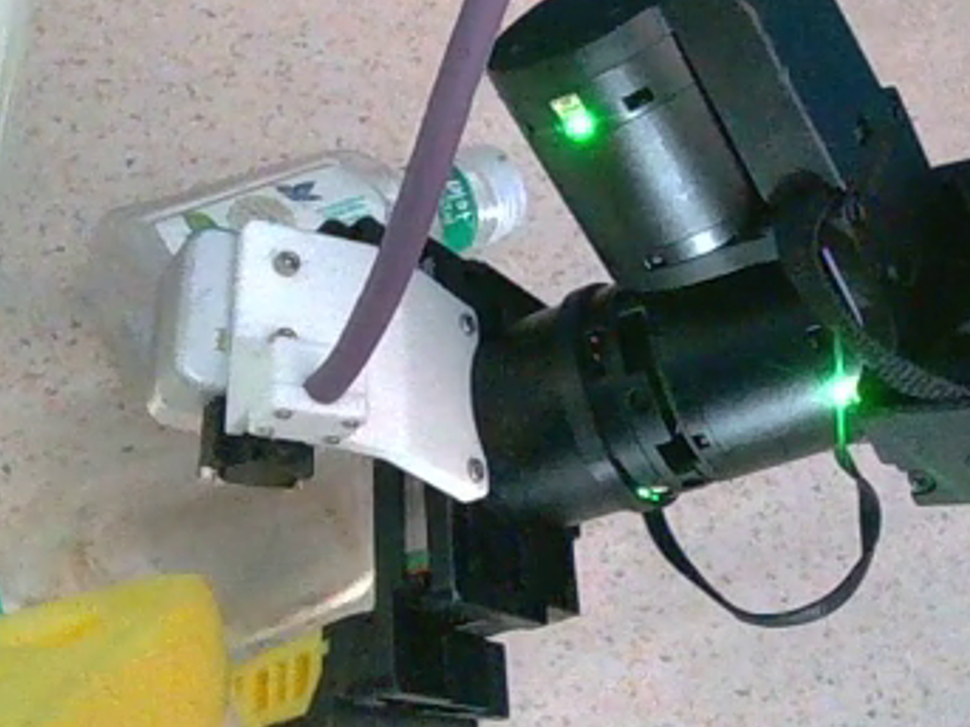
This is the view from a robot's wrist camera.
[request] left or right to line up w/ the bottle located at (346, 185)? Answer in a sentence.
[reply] The bottle located at (346, 185) is positioned to the gripper's left.
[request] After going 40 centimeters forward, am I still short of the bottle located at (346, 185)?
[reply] No.
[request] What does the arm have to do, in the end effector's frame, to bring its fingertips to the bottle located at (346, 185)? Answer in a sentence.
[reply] The TCP reaches the bottle located at (346, 185) after a tool-frame translation of 10.3 centimeters left, 8.8 centimeters down and 28.7 centimeters forward.
